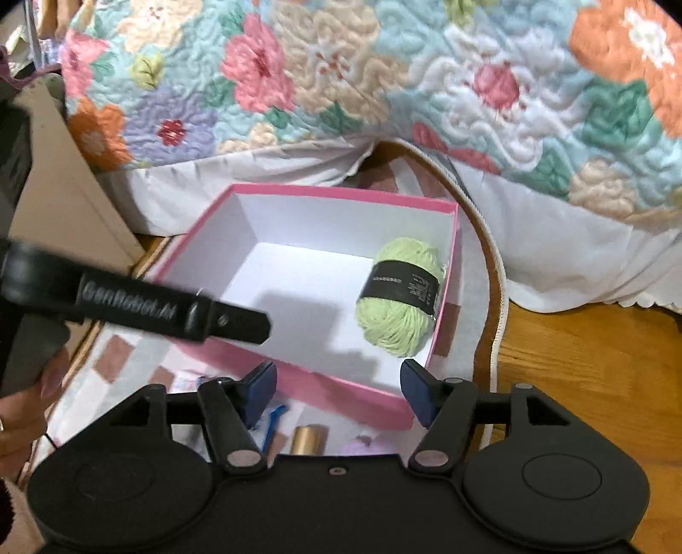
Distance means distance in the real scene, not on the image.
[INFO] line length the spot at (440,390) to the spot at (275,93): 401 mm.
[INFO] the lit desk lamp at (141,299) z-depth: Not found.
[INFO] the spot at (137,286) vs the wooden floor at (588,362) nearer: The spot at (137,286).
